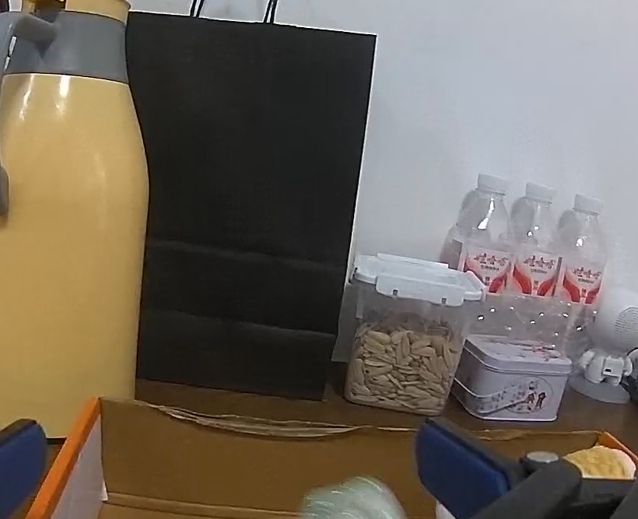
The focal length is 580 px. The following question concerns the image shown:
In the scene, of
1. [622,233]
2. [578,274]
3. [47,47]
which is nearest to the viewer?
[47,47]

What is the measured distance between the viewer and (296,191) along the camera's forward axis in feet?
1.598

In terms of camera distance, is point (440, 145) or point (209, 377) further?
point (440, 145)

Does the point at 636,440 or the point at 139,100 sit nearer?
the point at 139,100

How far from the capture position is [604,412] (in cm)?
58.2

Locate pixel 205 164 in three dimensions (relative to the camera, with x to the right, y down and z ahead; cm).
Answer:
(-9.4, -8.1, 48.1)

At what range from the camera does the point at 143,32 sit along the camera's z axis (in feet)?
1.512

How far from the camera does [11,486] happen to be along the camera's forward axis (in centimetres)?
10.7

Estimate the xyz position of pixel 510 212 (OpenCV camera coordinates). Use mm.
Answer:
(215, -52, 625)

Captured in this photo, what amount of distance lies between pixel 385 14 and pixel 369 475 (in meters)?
0.460

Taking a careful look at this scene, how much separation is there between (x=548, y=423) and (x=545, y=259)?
0.570 feet

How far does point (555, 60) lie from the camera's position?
1.981 ft

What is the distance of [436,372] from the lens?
0.505 m

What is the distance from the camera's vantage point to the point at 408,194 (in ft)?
2.017

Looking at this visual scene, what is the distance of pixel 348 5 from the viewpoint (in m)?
0.568

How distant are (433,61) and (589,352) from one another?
380 millimetres

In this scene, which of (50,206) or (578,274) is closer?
(50,206)

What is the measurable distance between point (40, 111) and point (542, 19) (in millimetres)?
541

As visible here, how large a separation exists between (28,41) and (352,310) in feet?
1.192

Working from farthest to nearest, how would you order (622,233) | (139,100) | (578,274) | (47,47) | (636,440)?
(622,233) > (578,274) > (636,440) > (139,100) > (47,47)

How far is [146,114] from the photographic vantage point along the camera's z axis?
472 mm

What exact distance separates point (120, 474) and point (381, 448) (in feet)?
0.493

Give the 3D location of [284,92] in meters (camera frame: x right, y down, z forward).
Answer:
(-0.027, -0.140, 0.473)
